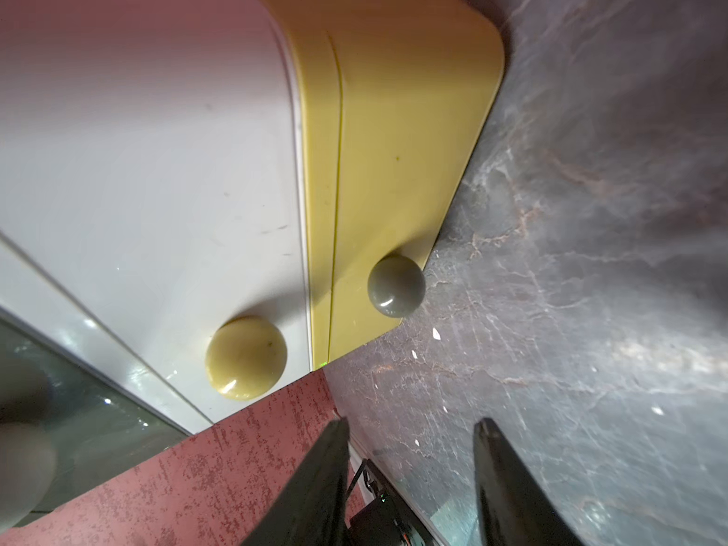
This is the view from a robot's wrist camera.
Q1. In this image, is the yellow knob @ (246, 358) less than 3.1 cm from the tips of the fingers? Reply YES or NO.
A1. NO

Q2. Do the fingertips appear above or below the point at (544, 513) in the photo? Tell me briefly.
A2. In the photo, the fingertips are above the point at (544, 513).

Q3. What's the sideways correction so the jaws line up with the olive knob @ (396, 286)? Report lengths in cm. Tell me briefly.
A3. Should be 0.5 cm to the left.

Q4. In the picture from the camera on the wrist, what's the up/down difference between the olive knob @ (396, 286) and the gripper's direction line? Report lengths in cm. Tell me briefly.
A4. Roughly 1.3 cm up.

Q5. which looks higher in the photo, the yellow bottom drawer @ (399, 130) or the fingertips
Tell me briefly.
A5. In the photo, the yellow bottom drawer @ (399, 130) appears higher than the fingertips.

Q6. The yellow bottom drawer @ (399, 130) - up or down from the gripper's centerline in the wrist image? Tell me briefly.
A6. Go up.

